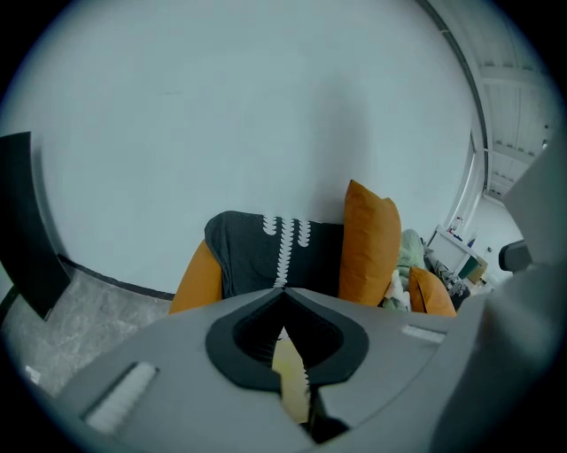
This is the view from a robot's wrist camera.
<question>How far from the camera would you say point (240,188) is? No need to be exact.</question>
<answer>411 mm</answer>
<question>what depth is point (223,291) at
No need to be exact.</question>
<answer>399 mm</answer>
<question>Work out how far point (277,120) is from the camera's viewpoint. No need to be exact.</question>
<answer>341 mm</answer>
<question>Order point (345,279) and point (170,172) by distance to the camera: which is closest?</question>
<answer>Point (170,172)</answer>
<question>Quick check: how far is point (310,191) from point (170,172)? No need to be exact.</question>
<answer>474 mm</answer>
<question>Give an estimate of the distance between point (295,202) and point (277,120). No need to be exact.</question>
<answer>273 mm</answer>
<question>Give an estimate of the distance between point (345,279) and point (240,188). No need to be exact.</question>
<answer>469 mm</answer>
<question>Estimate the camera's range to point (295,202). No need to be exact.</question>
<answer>474 mm</answer>
